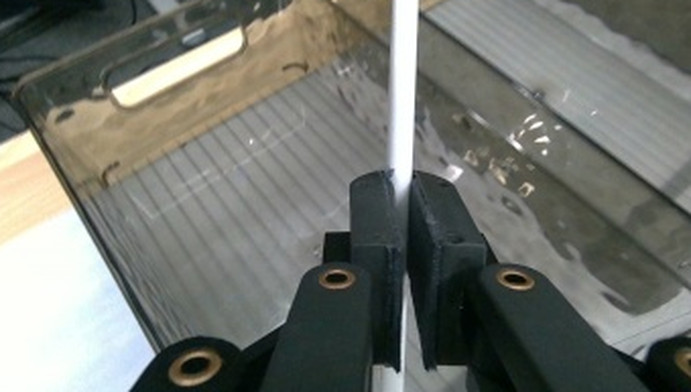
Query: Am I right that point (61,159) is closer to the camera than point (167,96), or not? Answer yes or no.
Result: Yes
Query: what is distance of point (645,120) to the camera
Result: The camera's distance to point (645,120) comes out to 27.8 centimetres.
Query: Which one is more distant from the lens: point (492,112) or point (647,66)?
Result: Of point (492,112) and point (647,66), the more distant from the viewpoint is point (647,66).
